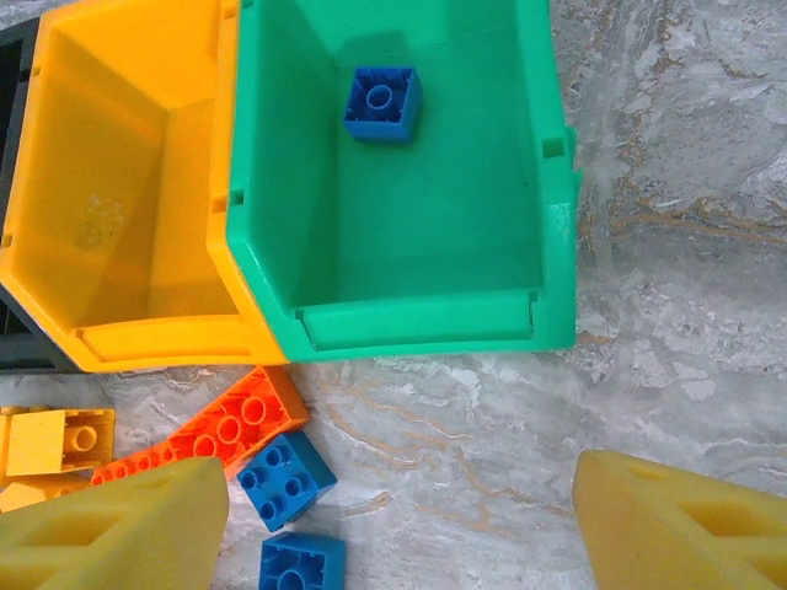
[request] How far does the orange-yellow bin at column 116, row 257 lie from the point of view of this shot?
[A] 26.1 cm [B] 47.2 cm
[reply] A
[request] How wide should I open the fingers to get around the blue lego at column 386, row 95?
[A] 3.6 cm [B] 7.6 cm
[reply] A
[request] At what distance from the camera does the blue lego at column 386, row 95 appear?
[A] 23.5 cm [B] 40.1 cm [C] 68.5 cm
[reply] A
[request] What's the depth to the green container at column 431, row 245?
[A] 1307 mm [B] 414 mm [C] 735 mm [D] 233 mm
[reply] D
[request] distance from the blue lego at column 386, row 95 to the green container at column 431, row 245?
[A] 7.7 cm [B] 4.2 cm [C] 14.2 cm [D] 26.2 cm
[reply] A
